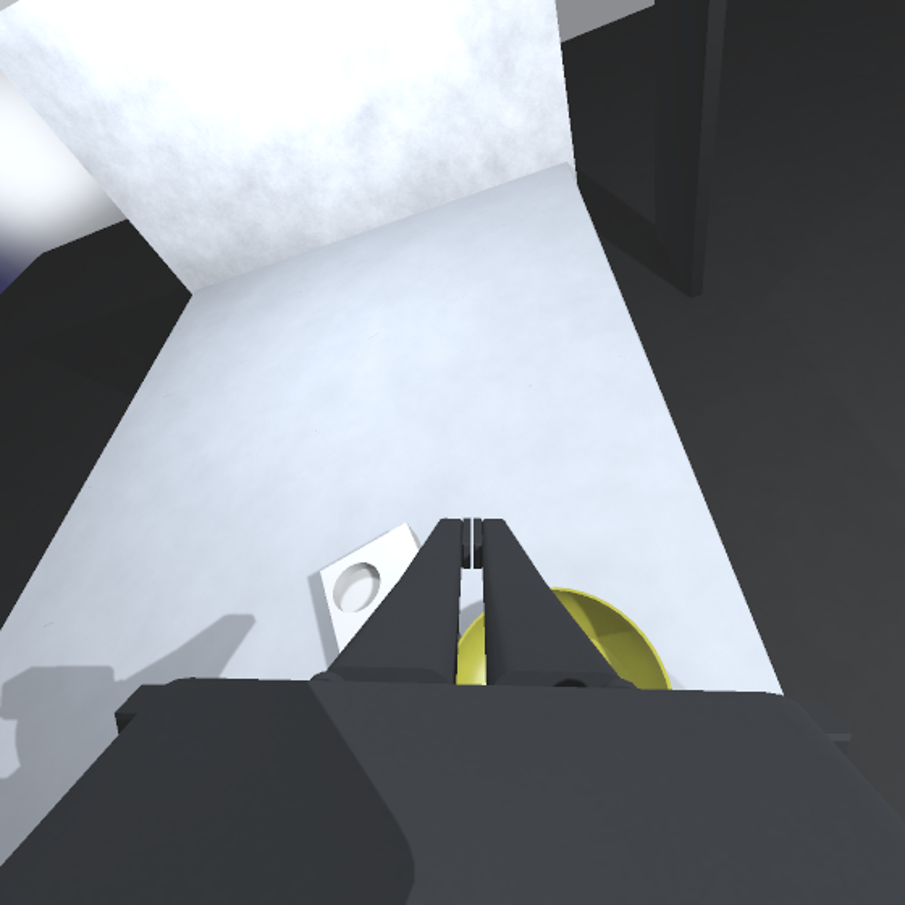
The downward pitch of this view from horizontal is 48°.
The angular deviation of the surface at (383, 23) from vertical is 0°.
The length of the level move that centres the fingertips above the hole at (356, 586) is 17.2 centimeters.
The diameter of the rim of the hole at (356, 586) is 4.1 centimeters.
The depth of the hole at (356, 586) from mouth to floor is 1.1 centimeters.
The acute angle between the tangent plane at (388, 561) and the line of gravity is 90°.
